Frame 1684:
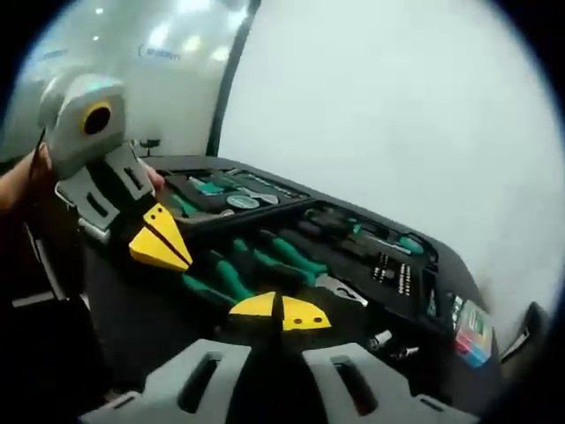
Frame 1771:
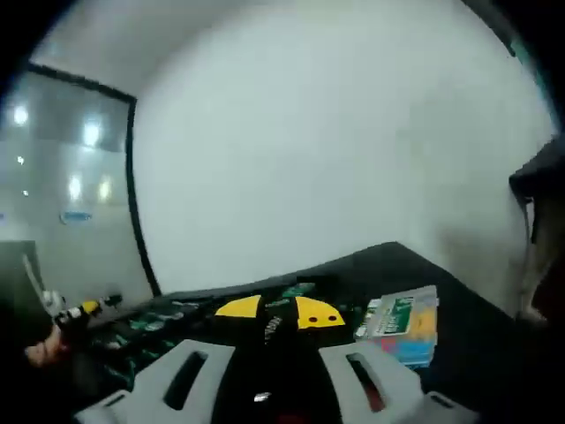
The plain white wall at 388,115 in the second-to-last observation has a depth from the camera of 49cm.
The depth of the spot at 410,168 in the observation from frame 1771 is 49cm.
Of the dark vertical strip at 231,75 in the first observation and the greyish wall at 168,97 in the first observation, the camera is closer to the greyish wall.
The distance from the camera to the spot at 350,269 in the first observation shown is 19cm.
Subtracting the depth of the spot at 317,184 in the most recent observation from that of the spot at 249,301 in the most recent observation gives -51cm.
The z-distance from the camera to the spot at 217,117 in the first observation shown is 95cm.
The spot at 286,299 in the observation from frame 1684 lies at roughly 10cm from the camera.
